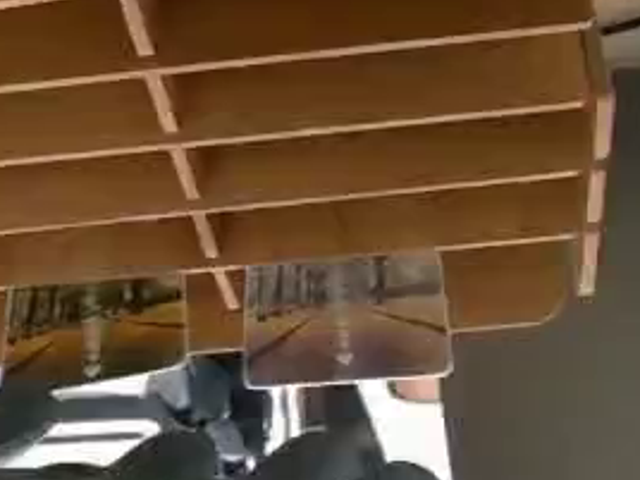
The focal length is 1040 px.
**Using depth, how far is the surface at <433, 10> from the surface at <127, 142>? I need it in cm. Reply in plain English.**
As the crow flies, the surface at <433, 10> to the surface at <127, 142> is 8.2 centimeters.

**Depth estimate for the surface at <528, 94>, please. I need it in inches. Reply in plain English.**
From the viewpoint of this photo, the surface at <528, 94> is 9.9 inches away.

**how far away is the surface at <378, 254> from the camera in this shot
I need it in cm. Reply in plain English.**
From the lens, the surface at <378, 254> is about 29.6 centimeters away.

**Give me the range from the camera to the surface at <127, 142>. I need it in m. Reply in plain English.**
The z-distance from the camera to the surface at <127, 142> is 0.258 meters.

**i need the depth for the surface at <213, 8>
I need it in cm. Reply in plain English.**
The z-distance from the camera to the surface at <213, 8> is 24.6 centimeters.

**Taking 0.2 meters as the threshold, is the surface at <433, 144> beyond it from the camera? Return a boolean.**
True

